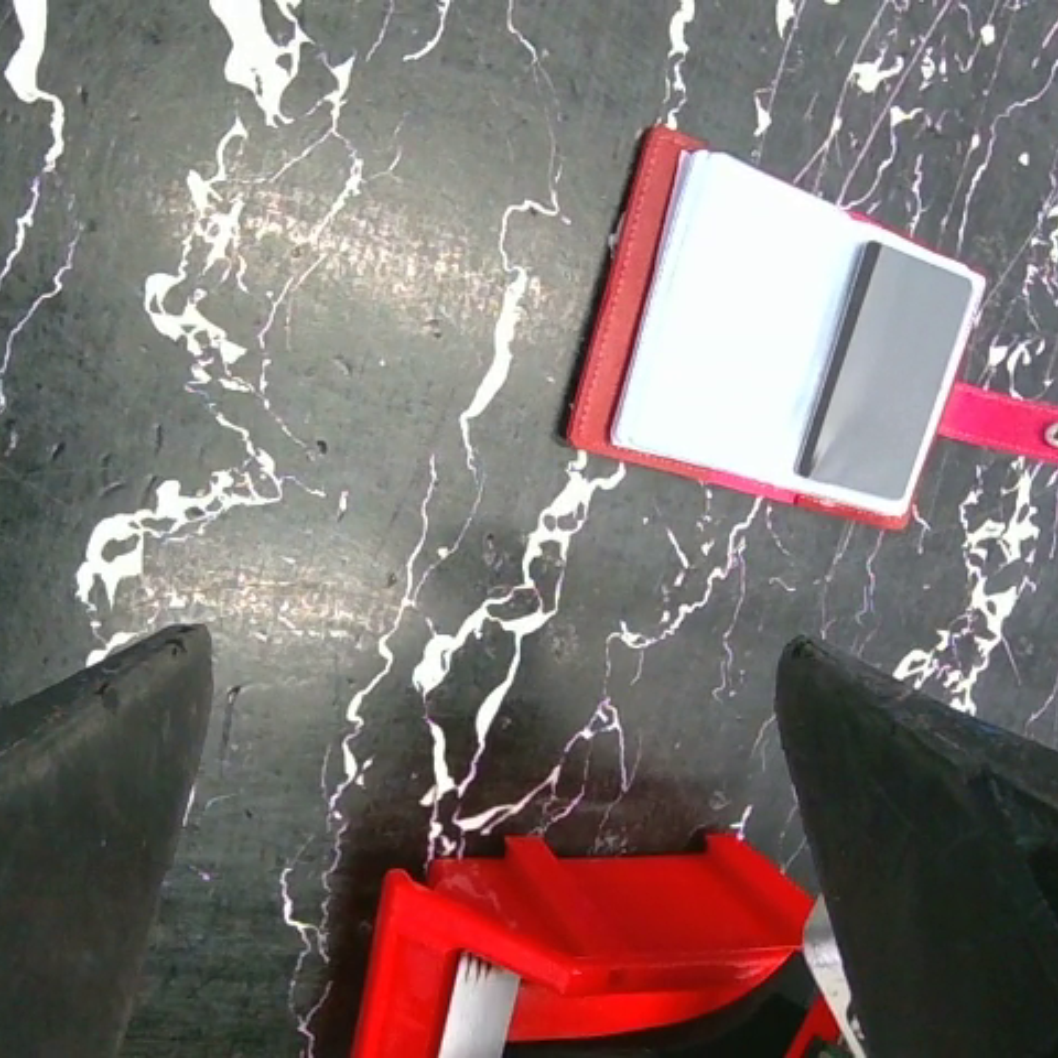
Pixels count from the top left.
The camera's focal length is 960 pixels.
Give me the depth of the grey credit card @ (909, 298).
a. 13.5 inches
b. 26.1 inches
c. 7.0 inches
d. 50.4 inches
a
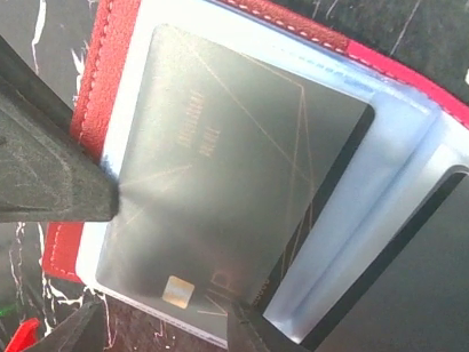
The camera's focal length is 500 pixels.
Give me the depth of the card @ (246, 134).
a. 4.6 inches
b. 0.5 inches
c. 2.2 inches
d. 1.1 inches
a
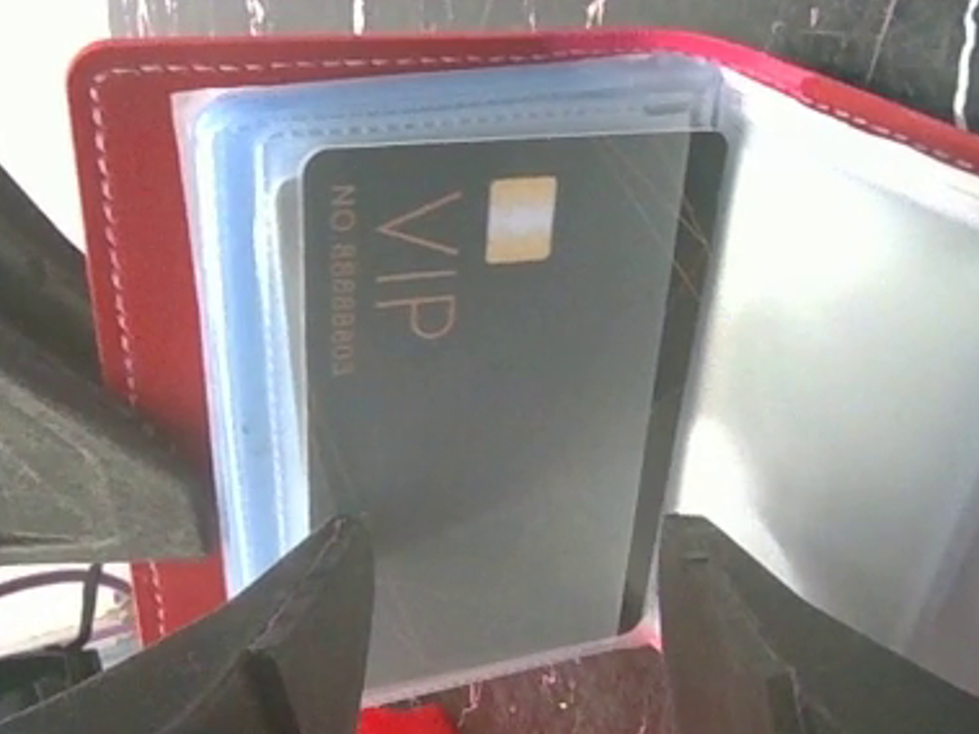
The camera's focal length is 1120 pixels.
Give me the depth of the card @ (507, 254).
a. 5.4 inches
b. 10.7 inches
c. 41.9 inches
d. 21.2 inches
a
